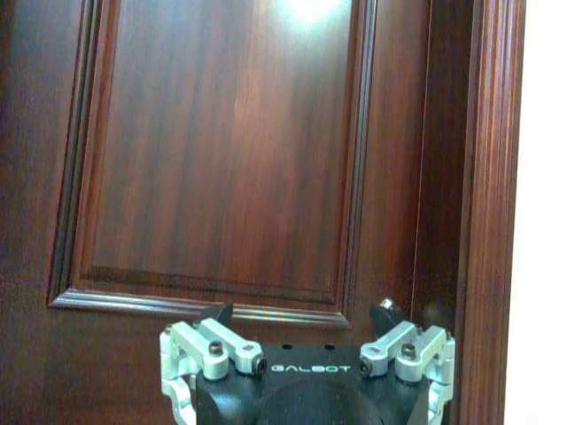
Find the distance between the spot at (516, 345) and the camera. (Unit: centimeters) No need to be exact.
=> roughly 45cm
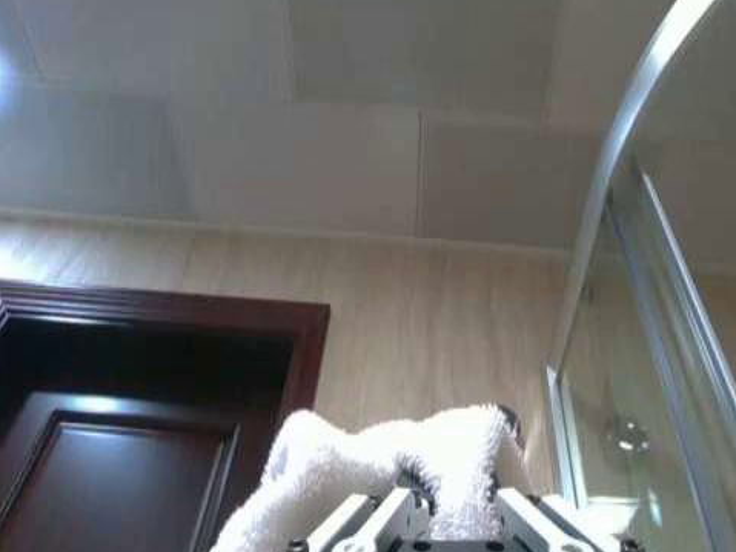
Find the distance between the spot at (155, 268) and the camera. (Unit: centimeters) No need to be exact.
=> roughly 137cm
